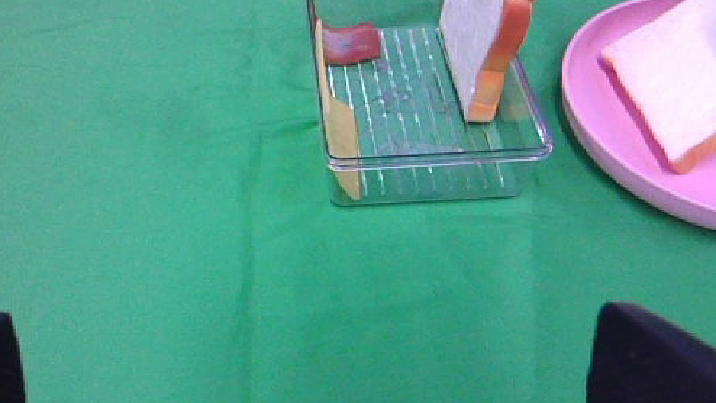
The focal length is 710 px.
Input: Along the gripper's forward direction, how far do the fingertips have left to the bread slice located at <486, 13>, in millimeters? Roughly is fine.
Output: 347 mm
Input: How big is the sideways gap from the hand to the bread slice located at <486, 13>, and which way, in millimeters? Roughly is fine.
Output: 118 mm to the right
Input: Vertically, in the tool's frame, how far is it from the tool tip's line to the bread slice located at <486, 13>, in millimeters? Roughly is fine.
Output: 5 mm up
